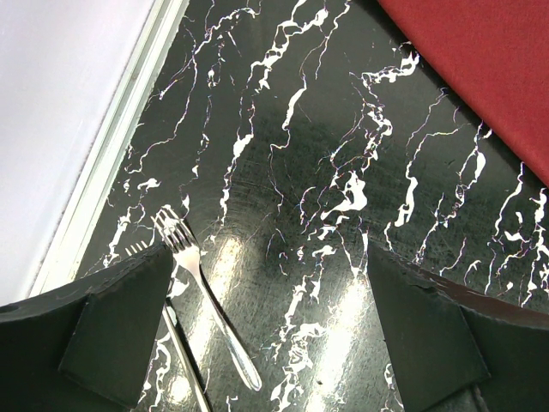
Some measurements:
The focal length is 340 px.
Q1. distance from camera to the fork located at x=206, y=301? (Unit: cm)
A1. 32.8

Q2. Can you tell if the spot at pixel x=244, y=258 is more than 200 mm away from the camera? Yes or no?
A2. yes

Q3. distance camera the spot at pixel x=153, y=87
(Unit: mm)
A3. 352

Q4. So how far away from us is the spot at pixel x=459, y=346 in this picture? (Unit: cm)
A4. 7.9

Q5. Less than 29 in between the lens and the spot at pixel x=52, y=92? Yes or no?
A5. yes

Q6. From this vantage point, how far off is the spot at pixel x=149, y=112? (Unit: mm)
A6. 349

